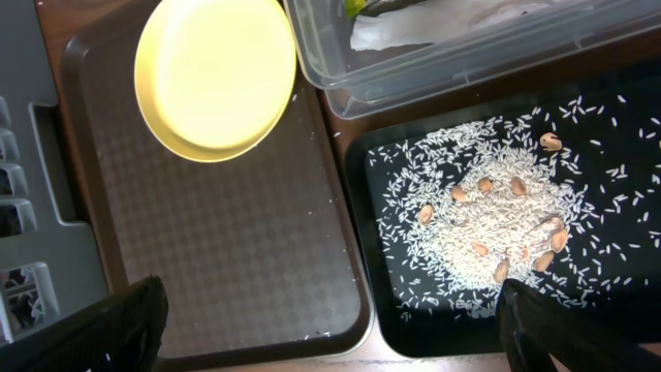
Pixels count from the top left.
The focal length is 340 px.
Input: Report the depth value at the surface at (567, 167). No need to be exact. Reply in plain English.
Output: It's 262 millimetres away.
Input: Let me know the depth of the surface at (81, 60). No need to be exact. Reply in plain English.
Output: The surface at (81, 60) sits about 401 millimetres away.
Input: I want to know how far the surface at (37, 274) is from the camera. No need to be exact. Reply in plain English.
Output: The depth is 352 millimetres.
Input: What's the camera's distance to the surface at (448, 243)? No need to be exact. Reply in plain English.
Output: Maybe 291 millimetres.
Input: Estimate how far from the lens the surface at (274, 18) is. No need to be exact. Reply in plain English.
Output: The camera is 313 millimetres from the surface at (274, 18).
